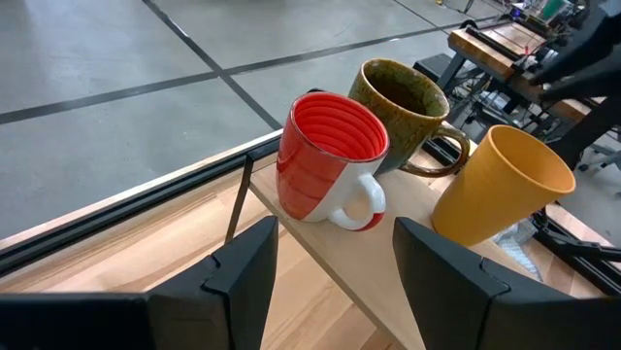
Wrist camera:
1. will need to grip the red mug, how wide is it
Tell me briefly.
Somewhere near 3 inches.
